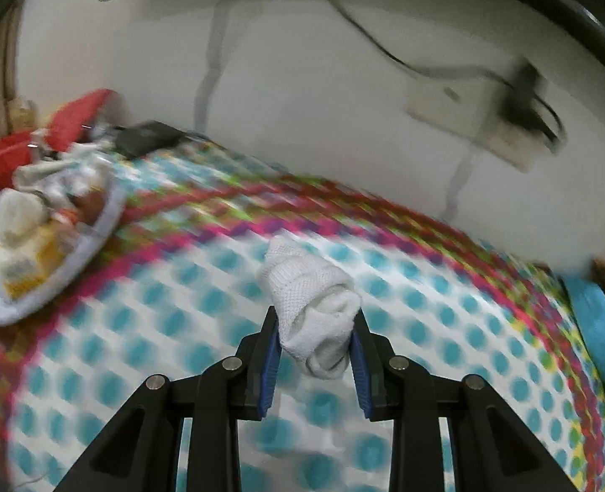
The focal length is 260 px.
The distance from the camera to pixel [387, 241] is 26cm.
The scene depth at pixel [467, 364] is 16cm.
The photo places pixel [182, 77] at a depth of 33cm.
As the crow flies, pixel [185, 257] to pixel [97, 268] is 9cm.
Pixel [467, 364] and pixel [387, 241] sit about 15cm from each other.
